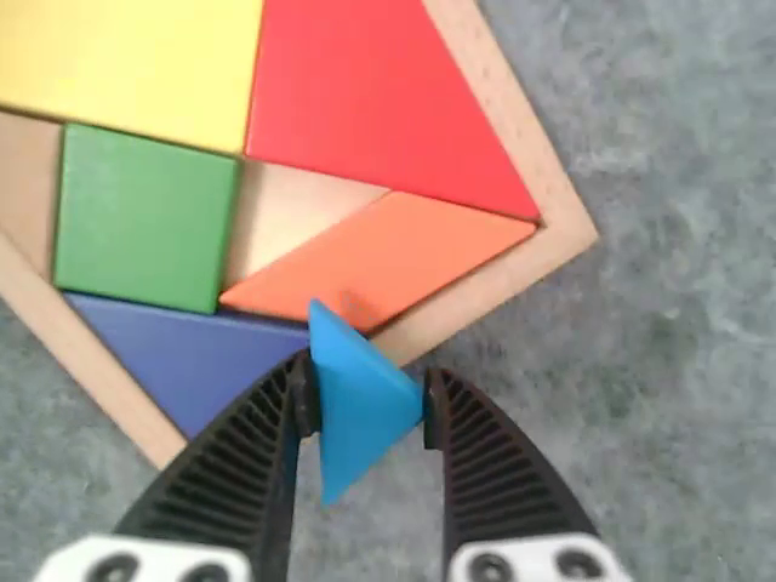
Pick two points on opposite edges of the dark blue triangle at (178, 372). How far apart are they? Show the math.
Real span ≈ 2.7 cm
Opposite edges: (173, 421), (186, 313)
Apparent span = √((186 - 173)² + (421 - 313)²) = 109 px
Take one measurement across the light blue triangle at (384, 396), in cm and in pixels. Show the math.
Real span ≈ 2.3 cm
Opposite edges: (320, 402), (421, 394)
Apparent span = √((421 - 320)² + (402 - 394)²) = 101 px
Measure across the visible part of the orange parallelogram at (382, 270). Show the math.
Real span ≈ 2.6 cm
Opposite edges: (349, 214), (405, 309)
Apparent span = √((405 - 349)² + (309 - 214)²) = 110 px
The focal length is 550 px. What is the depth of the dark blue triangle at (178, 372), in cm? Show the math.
Distance from the camera = focal length · real span / apparent span = 550 · 2.7 / 109 = 13.6 cm
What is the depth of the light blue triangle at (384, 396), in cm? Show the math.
Distance from the camera = focal length · real span / apparent span = 550 · 2.3 / 101 = 12.5 cm
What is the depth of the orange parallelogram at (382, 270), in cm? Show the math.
Distance from the camera = focal length · real span / apparent span = 550 · 2.6 / 110 = 13.0 cm
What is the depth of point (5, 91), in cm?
11.0
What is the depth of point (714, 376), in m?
0.15
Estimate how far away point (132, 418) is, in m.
0.13
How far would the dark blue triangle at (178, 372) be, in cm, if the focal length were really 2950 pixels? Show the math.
Distance from the camera = focal length · real span / apparent span = 2950 · 2.7 / 109 = 73.1 cm
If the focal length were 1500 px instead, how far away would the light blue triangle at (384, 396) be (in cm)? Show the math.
Distance from the camera = focal length · real span / apparent span = 1500 · 2.3 / 101 = 34.2 cm
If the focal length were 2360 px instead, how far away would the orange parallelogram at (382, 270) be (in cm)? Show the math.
Distance from the camera = focal length · real span / apparent span = 2360 · 2.6 / 110 = 55.8 cm
